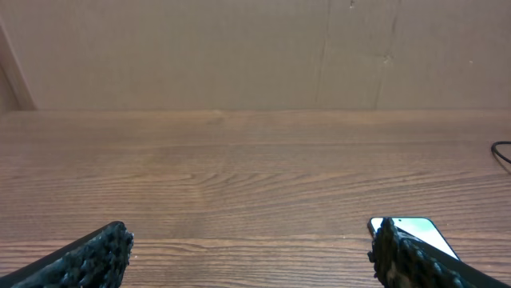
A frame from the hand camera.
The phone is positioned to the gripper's right.
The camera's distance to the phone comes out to 300mm.
